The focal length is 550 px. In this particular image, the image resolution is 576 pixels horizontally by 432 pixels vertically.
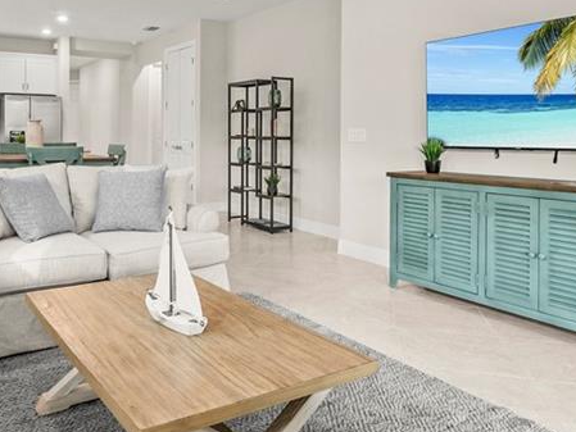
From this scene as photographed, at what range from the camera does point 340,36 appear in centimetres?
543

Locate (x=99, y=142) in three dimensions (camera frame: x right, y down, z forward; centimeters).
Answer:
(-383, -148, 1056)

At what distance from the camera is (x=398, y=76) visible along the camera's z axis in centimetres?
440

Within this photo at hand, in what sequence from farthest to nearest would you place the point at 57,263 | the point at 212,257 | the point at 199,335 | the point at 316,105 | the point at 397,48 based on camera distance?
the point at 316,105, the point at 397,48, the point at 212,257, the point at 57,263, the point at 199,335

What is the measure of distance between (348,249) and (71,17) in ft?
15.0

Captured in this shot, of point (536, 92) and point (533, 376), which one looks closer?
point (533, 376)

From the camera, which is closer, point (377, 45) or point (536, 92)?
point (536, 92)

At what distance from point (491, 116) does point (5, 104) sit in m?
6.76

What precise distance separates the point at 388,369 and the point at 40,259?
1.71m

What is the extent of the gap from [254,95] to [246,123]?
364mm

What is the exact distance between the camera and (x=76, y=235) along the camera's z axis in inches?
123

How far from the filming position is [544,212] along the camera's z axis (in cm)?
322

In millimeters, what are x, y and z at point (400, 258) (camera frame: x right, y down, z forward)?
(729, 257, 4012)

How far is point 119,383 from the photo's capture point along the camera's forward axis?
56.0 inches

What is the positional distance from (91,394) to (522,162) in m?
2.89

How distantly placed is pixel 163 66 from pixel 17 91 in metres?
2.28

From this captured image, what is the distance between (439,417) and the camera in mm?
2319

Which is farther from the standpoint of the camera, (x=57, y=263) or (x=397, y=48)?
(x=397, y=48)

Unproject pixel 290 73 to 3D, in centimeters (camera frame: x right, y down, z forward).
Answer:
(0, -166, 627)

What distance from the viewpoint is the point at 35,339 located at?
8.54 feet

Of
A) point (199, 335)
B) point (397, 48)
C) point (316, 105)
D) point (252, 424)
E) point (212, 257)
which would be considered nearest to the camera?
point (199, 335)

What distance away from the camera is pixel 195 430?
1.32 m

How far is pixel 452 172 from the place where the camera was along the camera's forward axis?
4080 millimetres
